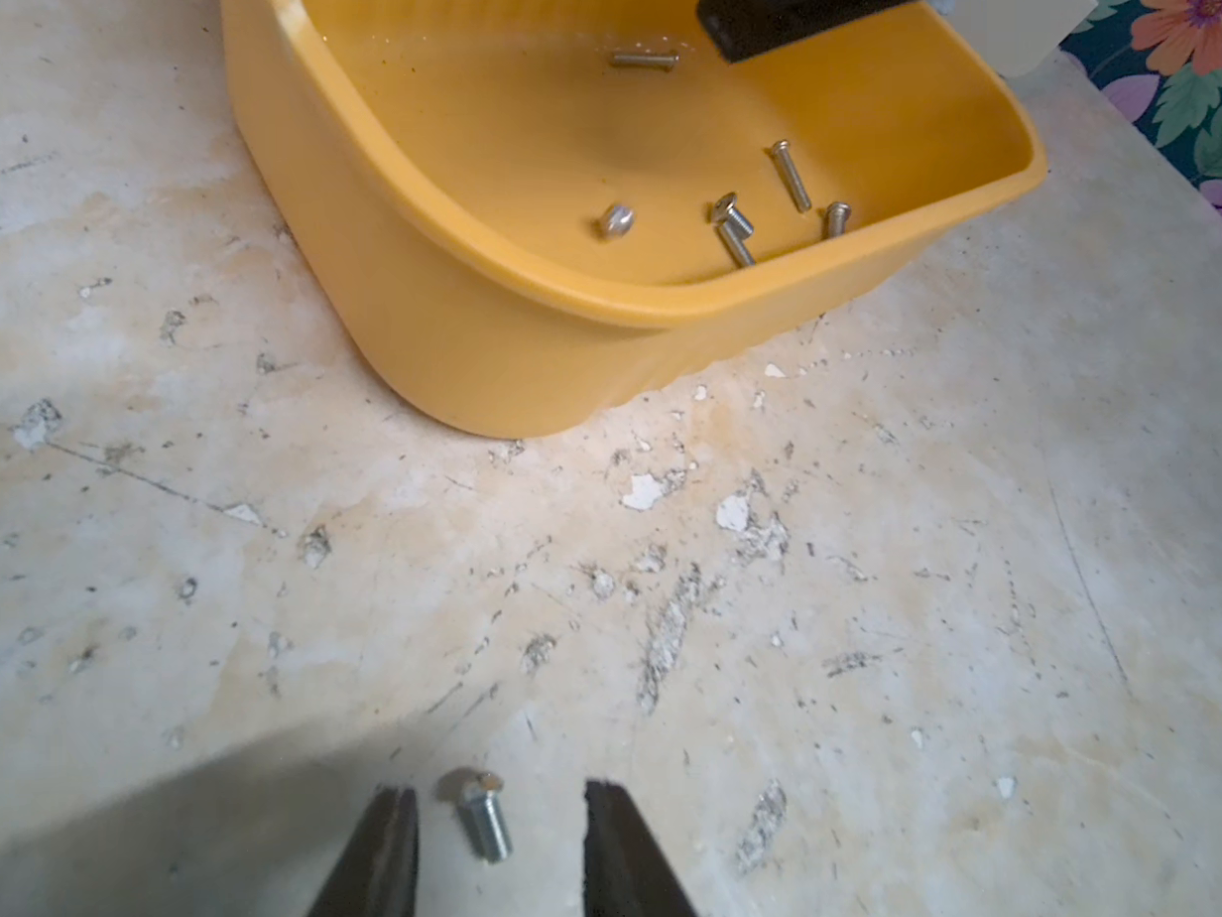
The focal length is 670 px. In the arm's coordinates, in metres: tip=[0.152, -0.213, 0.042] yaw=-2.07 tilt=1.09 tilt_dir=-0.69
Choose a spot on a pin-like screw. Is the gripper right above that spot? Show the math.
Pin-like screw: at (784, 161)
Where the gripper would land: (447, 835)
Offset right in the image: about 0.124 m
Offset up in the image: about 0.227 m
Image right, in the arm's axes = (cos(yaw), sin(yaw)) = (cos(-2.07), sin(-2.07)) = (-0.479, -0.878)
Image up, in the arm's axes = (-sin(yaw), cos(yaw)) = (0.878, -0.479)
Move = offset right * image right + offset up * image up = 0.124 * (-0.479, -0.878) + 0.227 * (0.878, -0.479) = (0.140, -0.218) m
Target = tip + move = (0.152, -0.213) + (0.140, -0.218) = (0.292, -0.431) m
Length of the move = sqrt(0.140^2 + (-0.218)^2) = 0.259 m
Lined up (within 0.02 m)? 0.259 >= 0.02, so no
